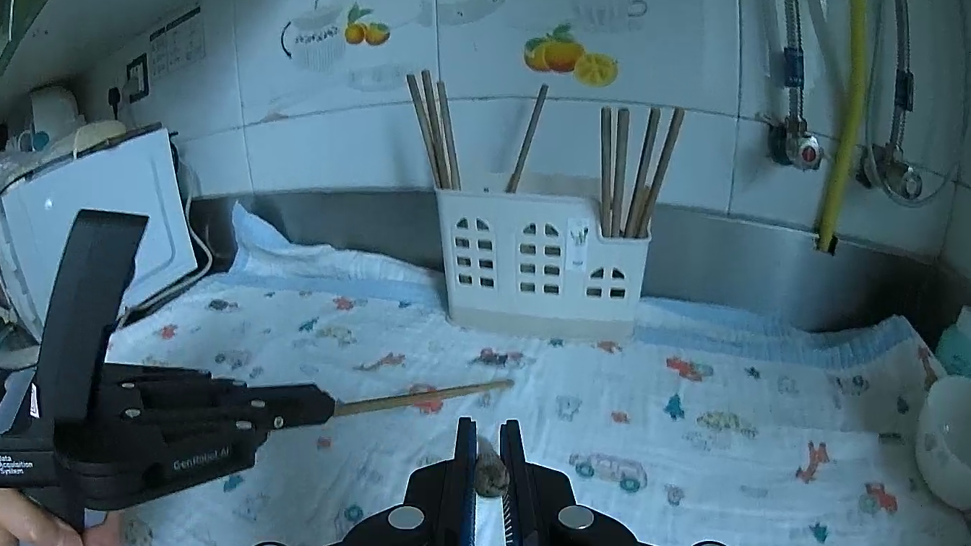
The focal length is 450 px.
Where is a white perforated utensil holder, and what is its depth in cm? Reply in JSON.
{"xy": [529, 264], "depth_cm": 39.5}
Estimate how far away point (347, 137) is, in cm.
52.1
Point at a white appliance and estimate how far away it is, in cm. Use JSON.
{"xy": [131, 176], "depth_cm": 46.7}
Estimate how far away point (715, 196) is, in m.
0.42
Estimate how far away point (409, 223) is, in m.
0.53
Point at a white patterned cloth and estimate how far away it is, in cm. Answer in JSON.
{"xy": [754, 434], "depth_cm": 29.2}
